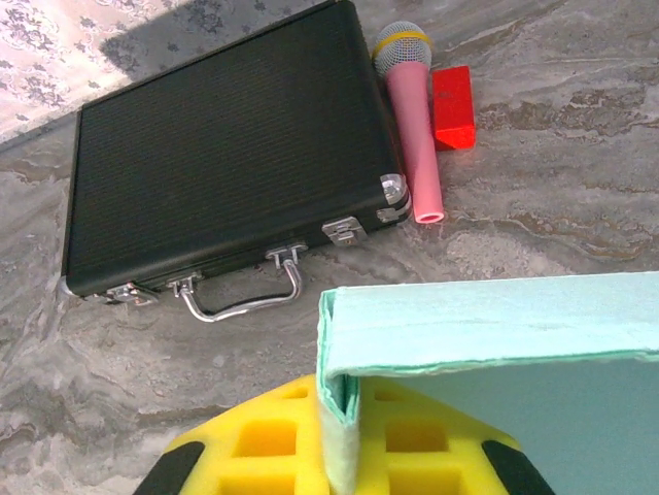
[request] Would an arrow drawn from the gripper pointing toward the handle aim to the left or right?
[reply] left
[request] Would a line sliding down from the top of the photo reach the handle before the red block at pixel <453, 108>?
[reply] no
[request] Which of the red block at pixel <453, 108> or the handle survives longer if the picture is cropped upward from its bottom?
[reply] the red block
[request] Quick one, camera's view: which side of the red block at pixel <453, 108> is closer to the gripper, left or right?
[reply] left
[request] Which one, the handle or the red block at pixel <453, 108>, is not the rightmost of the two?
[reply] the handle
